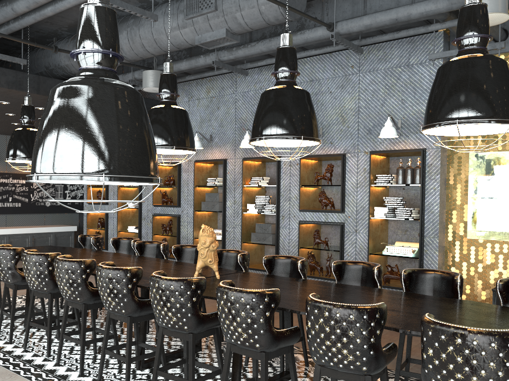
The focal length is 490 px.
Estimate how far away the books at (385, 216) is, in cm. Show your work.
Edge pixels: (373, 217), (395, 216)
Real span ≈ 30.5 cm
Apparent span = sqrt((395 - 373)^2 + (217 - 216)^2) = 22 px
Depth = focal length * real span / apparent span = 490 * 30.5 / 22 = 679.3 cm
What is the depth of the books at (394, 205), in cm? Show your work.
Edge pixels: (384, 205), (404, 205)
Real span ≈ 25.8 cm
Apparent span = 404 - 384 = 20 px
Depth = focal length * real span / apparent span = 490 * 25.8 / 20 = 632.1 cm
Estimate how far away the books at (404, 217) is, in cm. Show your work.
Edge pixels: (396, 217), (419, 217)
Real span ≈ 31.2 cm
Apparent span = 419 - 396 = 23 px
Depth = focal length * real span / apparent span = 490 * 31.2 / 23 = 664.7 cm
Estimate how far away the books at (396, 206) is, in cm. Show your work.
Edge pixels: (385, 206), (404, 206)
Real span ≈ 25.5 cm
Apparent span = 404 - 385 = 19 px
Depth = focal length * real span / apparent span = 490 * 25.5 / 19 = 657.6 cm
